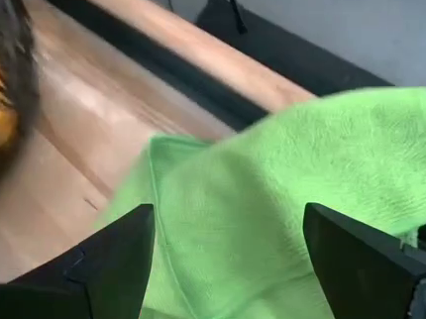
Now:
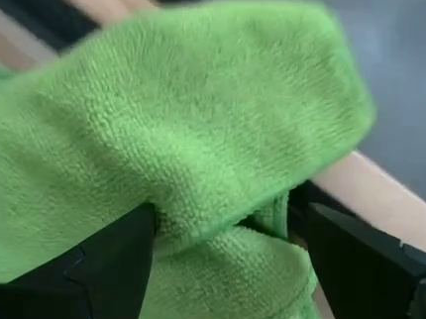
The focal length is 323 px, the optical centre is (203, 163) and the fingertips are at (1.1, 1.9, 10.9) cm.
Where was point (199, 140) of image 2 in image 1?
[331, 188]
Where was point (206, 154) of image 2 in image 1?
[335, 198]
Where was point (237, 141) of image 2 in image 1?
[359, 192]
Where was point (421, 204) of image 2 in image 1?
out of view
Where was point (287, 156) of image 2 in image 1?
[399, 208]
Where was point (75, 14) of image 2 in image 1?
[251, 104]
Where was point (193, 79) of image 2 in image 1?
[330, 145]
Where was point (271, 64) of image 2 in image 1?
[390, 139]
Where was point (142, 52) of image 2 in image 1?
[298, 126]
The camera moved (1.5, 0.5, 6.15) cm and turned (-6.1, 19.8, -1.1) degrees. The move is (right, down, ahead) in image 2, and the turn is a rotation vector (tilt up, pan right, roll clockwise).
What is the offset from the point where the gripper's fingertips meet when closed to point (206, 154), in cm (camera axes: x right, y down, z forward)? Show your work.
Same point in image 1: (335, 198)
Lens distortion: too large to triangulate
Depth by eye ~ 10.2 cm
Right of the camera = (x - centre x) * depth / focal length = (206 - 203) * 10.2 / 323 = 0.1 cm
Down from the camera = (y - centre y) * depth / focal length = (154 - 163) * 10.2 / 323 = -0.3 cm
From the fingertips = (right, down, depth) - fingertips = (0.1, -0.3, 10.2) - (1.1, 1.9, 10.9) = (-1.0, -2.2, -0.7) cm
Between the fingers? no
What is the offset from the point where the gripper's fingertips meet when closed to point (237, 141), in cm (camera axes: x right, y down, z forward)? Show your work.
Same point in image 1: (359, 192)
Lens distortion: small
With the camera's turn undone = (359, 192) rotated by (6.1, -19.8, 1.1) degrees = (236, 158)
Shift in y = 158 - 141 = 17 px
Pixels from centre = 158 - 163 = -5 px
Depth = (focal length * move down - pixels from centre * move ahead) / shift = (323 * 0.5 - (-5) * 6.15) / 17 = (161.5 - (-30.75)) / 17 = 192.25 / 17 = 11.3 cm
Right of the camera = (x - centre x) * depth / focal length = (237 - 203) * 11.3 / 323 = 1.2 cm
Down from the camera = (y - centre y) * depth / focal length = (141 - 163) * 11.3 / 323 = -0.8 cm
From the fingertips = (right, down, depth) - fingertips = (1.2, -0.8, 11.3) - (1.1, 1.9, 10.9) = (0.1, -2.7, 0.4) cm
Between the fingers? no
